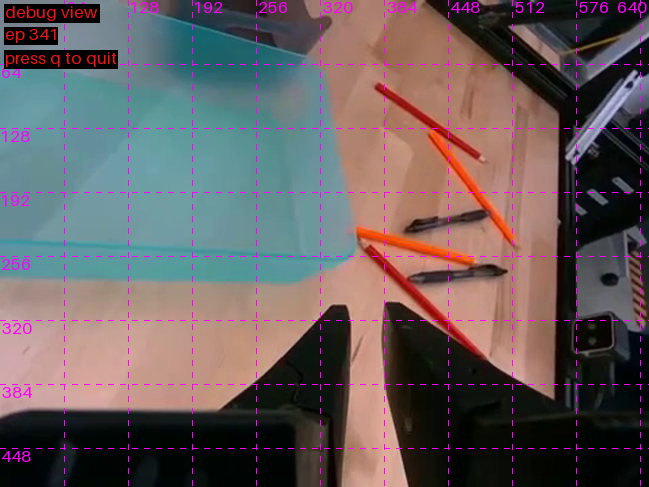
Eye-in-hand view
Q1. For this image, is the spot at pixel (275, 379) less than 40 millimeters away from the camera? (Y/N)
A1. N

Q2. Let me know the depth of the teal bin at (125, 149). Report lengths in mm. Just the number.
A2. 330

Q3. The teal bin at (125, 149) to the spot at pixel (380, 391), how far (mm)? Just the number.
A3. 276

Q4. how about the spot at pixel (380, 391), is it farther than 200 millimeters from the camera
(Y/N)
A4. Y

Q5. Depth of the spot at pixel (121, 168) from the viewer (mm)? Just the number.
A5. 323

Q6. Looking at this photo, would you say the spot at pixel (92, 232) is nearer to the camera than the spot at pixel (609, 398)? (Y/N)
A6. Y

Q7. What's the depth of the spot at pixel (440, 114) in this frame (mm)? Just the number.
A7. 558

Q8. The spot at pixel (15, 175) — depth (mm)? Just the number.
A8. 285

